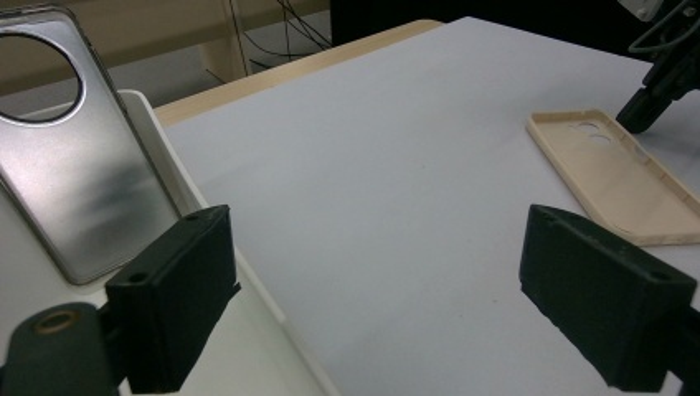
Report the point-to-point distance between the surface at <274, 53> and the surface at <212, 276>. around 227.5 cm
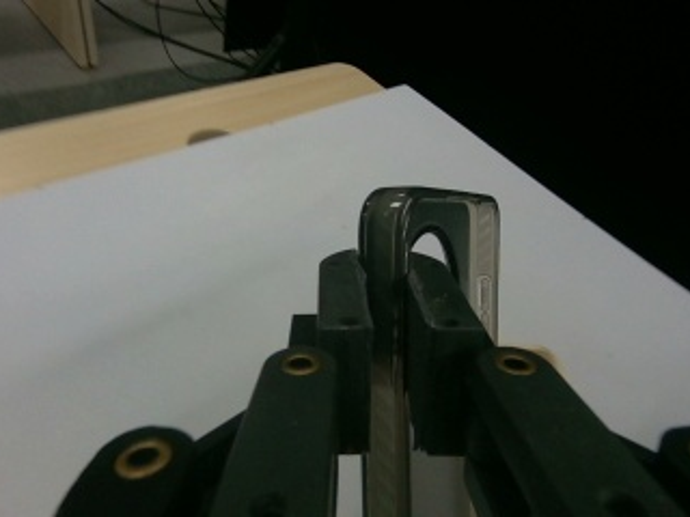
Report the point-to-point distance between the surface at <391, 328> and the surface at <423, 358>. around 2.2 cm
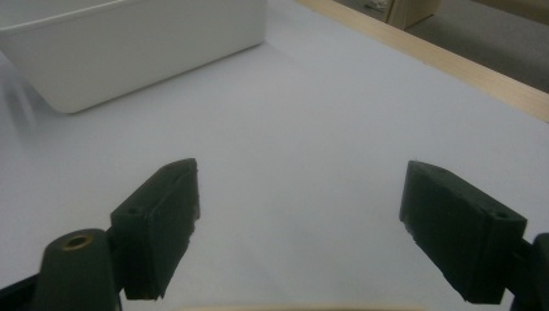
Report the point-to-point distance between the surface at <190, 60> and the surface at <253, 172>. around 16.8 cm
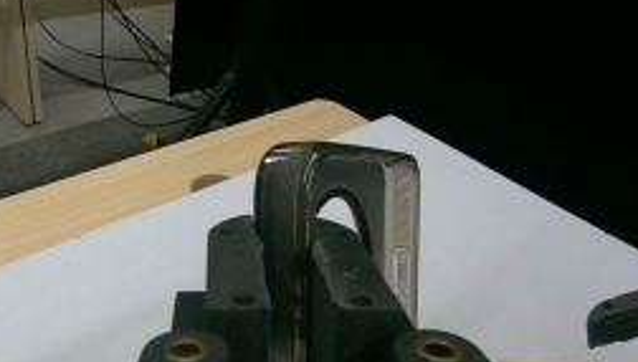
Report the point-to-point distance between the surface at <140, 64> and the surface at <492, 137>. around 145.6 cm
